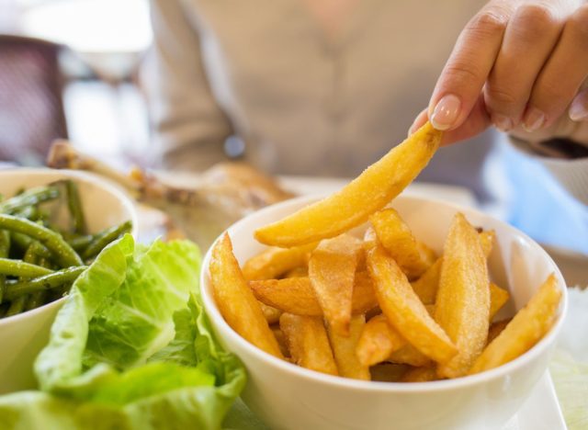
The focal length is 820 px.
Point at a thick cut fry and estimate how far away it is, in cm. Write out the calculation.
Pixel: (356, 194)
Endpoints: (266, 243), (441, 135)
Size in the image = sqrt((441 - 266)^2 + (243 - 135)^2) = 206 px
True size: about 7.4 cm
Distance = focal length * true size / size in the image = 820 * 7.4 / 206 = 29.5 cm
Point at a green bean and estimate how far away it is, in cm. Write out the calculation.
Pixel: (43, 282)
Endpoints: (5, 294), (85, 268)
Size in the image = sqrt((85 - 5)^2 + (294 - 268)^2) = 84 px
True size: about 3.3 cm
Distance = focal length * true size / size in the image = 820 * 3.3 / 84 = 32.2 cm
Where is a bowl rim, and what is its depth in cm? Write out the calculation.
Pixel: (381, 384)
Endpoints: (202, 301), (560, 329)
Size in the image = sqrt((560 - 202)^2 + (329 - 301)^2) = 359 px
True size: about 11.5 cm
Distance = focal length * true size / size in the image = 820 * 11.5 / 359 = 26.3 cm
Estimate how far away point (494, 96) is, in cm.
32.7
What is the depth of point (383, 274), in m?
0.284
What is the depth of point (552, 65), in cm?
31.7
